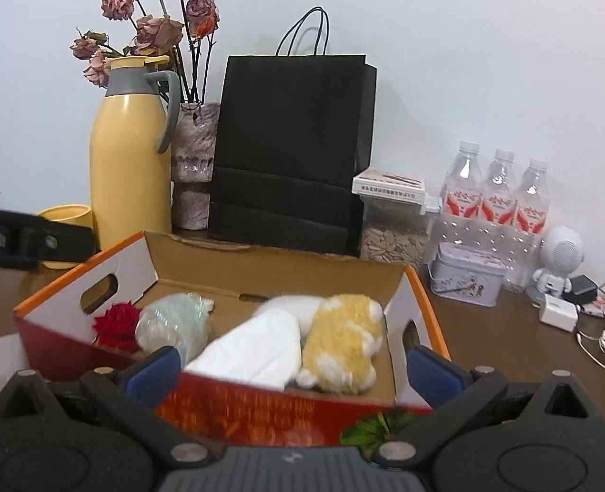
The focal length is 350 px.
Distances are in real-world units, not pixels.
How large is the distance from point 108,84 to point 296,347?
0.491 metres

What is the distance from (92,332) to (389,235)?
0.406 metres

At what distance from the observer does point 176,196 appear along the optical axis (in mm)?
632

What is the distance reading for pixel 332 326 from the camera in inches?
10.56

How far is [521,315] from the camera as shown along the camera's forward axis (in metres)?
0.447

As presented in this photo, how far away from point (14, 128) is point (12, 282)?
1089mm

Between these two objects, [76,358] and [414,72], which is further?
[414,72]

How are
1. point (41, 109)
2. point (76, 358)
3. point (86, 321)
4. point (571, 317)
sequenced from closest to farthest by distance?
point (76, 358)
point (86, 321)
point (571, 317)
point (41, 109)

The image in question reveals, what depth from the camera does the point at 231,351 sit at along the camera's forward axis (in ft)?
0.875

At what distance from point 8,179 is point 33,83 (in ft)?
1.510

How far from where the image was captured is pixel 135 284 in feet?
1.256

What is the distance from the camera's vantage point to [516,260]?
515 mm

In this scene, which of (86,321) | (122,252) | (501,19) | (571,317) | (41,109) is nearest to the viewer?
(86,321)

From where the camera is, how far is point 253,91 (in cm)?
54.2

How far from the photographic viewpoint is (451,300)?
477mm

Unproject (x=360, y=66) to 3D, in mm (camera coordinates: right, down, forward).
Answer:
(83, -255, 454)

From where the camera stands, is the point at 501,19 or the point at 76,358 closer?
the point at 76,358

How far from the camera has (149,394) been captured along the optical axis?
0.099 m

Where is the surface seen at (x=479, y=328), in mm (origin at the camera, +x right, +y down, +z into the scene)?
(227, 103, 405)

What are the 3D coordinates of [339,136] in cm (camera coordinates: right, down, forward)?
(5.5, -16.0, 50.0)

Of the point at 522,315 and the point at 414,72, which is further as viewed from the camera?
the point at 414,72

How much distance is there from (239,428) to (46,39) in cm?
133.4

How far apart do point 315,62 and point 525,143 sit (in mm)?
371
